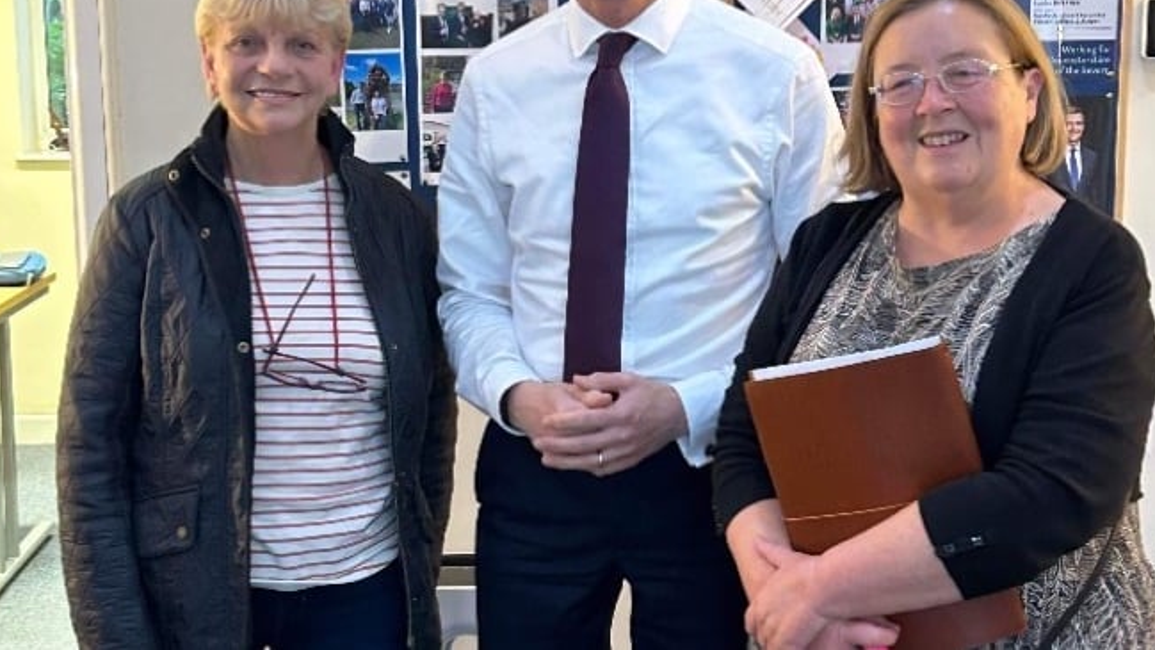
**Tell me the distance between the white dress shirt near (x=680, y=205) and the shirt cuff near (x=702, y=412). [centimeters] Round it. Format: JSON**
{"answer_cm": 27}

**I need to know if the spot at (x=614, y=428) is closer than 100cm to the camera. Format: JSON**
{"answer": false}

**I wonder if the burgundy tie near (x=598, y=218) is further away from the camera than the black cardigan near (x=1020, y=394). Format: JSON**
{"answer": true}

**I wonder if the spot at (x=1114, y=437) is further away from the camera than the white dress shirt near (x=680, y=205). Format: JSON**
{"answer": false}

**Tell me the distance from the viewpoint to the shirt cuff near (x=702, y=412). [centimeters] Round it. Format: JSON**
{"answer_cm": 229}

